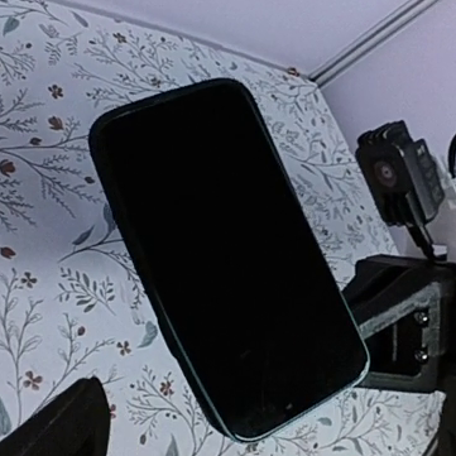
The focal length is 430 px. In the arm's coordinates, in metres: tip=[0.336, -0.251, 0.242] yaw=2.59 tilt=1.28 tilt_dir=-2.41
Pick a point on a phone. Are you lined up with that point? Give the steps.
Phone: pixel (259, 332)
Spot straight below the gripper: (25, 435)
Offset right in the picture ≈ 0.036 m
Offset up in the picture ≈ 0.043 m
Picture right, in the arm's axes = (cos(yaw), sin(yaw)) = (cos(2.59), sin(2.59)) = (-0.852, 0.524)
Picture up, in the arm's axes = (-sin(yaw), cos(yaw)) = (-0.524, -0.852)
Move = offset right × picture right + offset up × picture up = 0.036 × (-0.852, 0.524) + 0.043 × (-0.524, -0.852) = (-0.053, -0.018) m
Goal = tip + move = (0.336, -0.251) + (-0.053, -0.018) = (0.283, -0.269) m
Length of the move = √((-0.053)² + (-0.018)²) = 0.056 m
Lined up (within 0.02 m)? 0.056 ≥ 0.02, so no
